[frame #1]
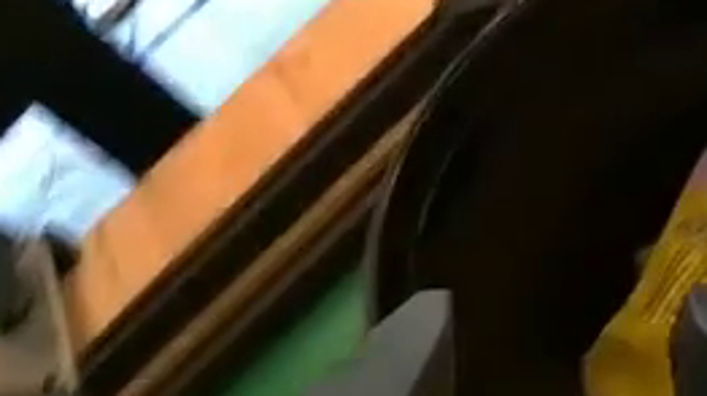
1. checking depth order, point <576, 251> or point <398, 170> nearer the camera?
point <398, 170>
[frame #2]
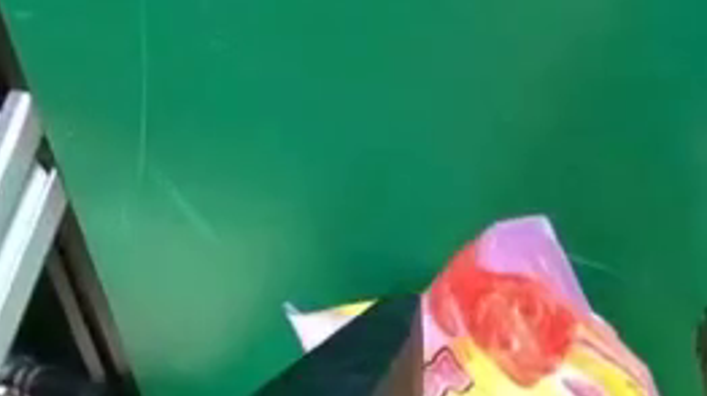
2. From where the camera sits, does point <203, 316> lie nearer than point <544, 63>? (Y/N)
N
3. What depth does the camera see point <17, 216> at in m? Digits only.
0.204
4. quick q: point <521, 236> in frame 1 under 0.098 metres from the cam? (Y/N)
N
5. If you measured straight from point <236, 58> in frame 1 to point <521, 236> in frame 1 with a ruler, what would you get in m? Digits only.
1.911
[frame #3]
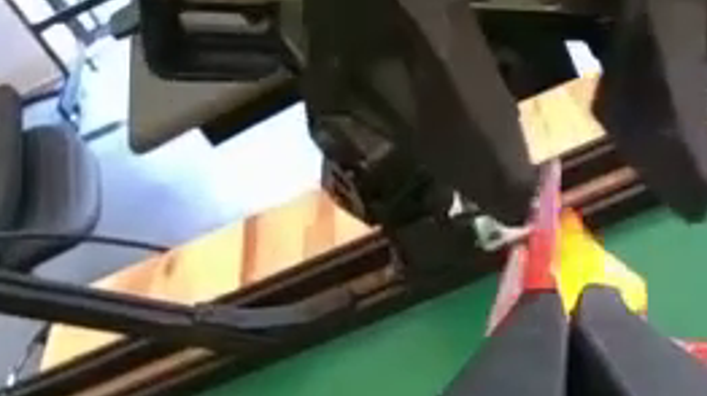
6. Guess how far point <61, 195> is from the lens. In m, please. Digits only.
1.639
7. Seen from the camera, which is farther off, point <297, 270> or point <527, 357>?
point <297, 270>
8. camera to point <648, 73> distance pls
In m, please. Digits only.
0.185
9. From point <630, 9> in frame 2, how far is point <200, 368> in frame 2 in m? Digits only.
0.131
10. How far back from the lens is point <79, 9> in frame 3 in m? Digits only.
3.385
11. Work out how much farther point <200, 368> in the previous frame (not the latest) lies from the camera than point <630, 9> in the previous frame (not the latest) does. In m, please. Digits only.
0.093
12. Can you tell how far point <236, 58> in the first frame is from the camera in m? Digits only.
2.092
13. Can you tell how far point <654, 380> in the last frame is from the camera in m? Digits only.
0.074
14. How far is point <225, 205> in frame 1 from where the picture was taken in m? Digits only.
0.442
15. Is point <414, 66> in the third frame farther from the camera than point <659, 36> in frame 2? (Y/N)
Y
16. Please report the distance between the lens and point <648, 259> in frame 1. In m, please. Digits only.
0.249
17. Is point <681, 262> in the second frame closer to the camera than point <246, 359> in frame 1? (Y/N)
Y
